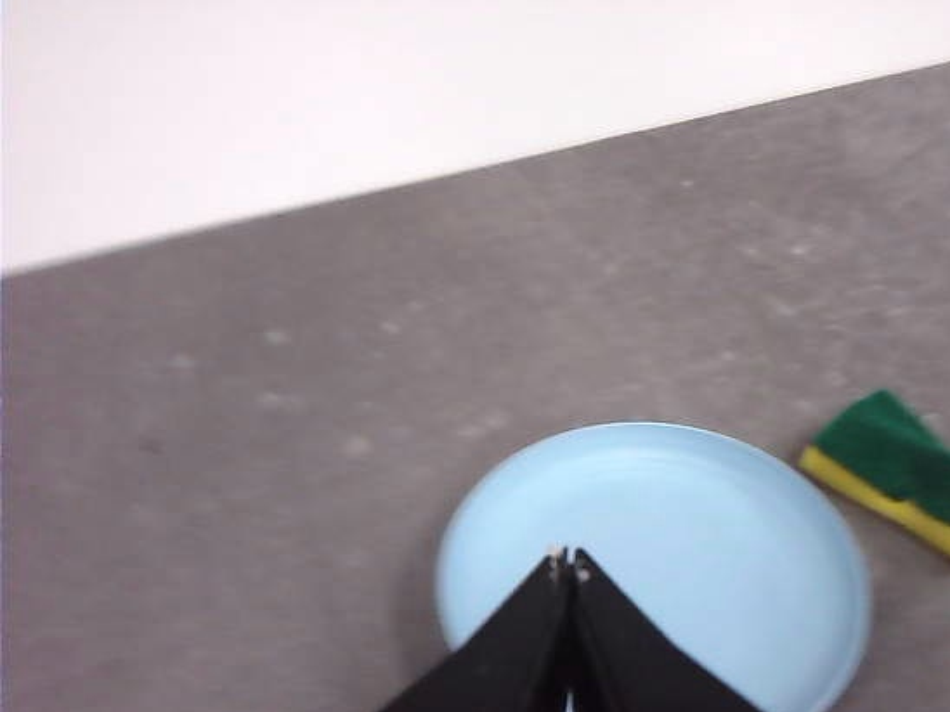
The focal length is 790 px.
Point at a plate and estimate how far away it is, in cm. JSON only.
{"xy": [711, 532], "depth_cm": 42.1}
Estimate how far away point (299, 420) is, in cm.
51.2
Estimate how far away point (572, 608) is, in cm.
10.9
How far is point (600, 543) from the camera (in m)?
0.42
